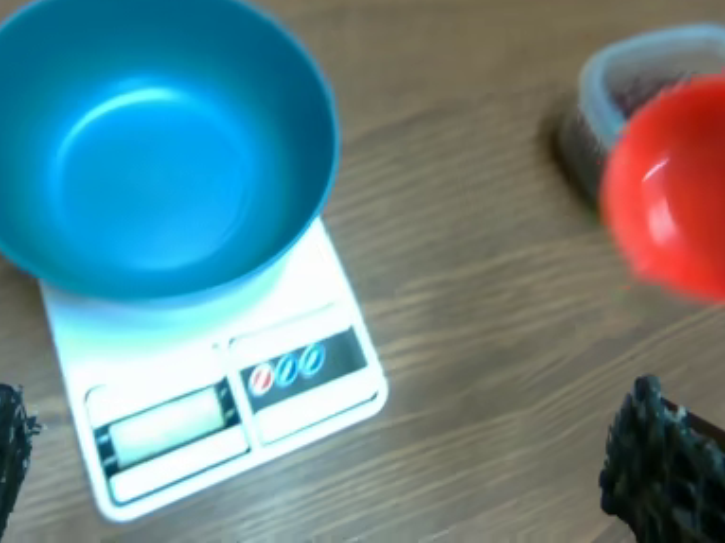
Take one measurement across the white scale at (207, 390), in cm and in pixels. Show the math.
Physical size ~ 15.1 cm
Edge pixels: (73, 406), (365, 333)
Size in pixels = sqrt((365 - 73)**2 + (406 - 333)**2) = 301 px
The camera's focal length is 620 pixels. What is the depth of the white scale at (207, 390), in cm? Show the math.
Depth = focal length * physical size / size in pixels = 620 * 15.1 / 301 = 31.1 cm
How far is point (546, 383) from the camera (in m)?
0.371
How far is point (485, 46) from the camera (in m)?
0.484
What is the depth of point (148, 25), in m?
0.319
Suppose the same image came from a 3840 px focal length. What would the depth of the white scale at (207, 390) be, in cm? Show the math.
Depth = focal length * physical size / size in pixels = 3840 * 15.1 / 301 = 192.6 cm
